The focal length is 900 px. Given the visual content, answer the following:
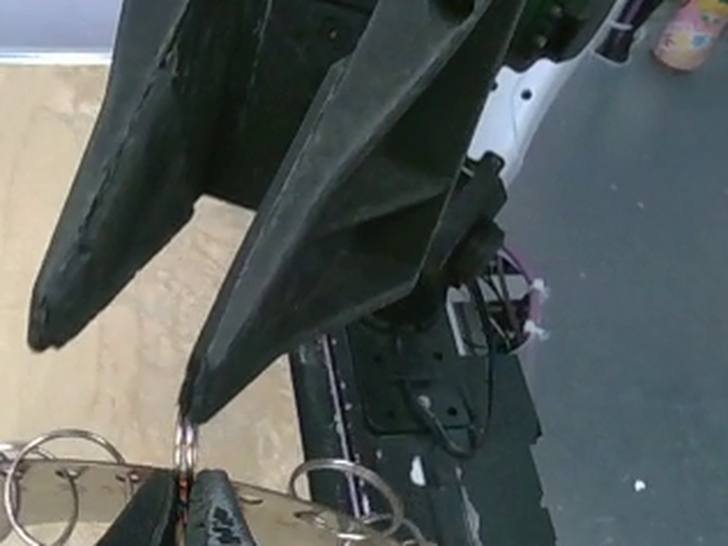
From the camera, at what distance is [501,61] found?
175 millimetres

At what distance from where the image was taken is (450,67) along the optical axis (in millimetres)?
174

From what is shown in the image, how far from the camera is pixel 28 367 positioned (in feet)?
1.731

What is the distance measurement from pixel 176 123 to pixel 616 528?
46.7 cm

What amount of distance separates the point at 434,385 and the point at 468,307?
6.9cm

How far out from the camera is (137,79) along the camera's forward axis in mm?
150

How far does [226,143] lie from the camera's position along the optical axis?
0.654ft

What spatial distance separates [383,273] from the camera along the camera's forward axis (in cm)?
18.9

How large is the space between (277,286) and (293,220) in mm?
11

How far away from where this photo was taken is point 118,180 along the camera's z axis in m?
0.146

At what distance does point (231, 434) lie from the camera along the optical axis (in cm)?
53.5

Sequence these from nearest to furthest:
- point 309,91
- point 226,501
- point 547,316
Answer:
point 226,501 < point 309,91 < point 547,316

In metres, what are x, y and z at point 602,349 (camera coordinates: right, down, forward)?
(0.159, 0.053, 0.633)

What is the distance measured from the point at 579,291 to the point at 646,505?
0.524 feet

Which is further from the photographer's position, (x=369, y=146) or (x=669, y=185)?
(x=669, y=185)

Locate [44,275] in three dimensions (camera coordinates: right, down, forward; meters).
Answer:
(-0.050, 0.000, 0.137)

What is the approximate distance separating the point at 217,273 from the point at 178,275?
1.06 inches

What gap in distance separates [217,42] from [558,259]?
1.724 feet

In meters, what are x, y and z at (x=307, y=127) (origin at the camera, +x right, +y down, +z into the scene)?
(-0.010, -0.024, 0.149)

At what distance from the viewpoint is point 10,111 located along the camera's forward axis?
2.120 feet

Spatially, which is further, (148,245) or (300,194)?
(148,245)

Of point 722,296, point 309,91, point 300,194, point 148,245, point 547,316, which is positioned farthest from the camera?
point 722,296

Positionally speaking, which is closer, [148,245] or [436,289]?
[148,245]
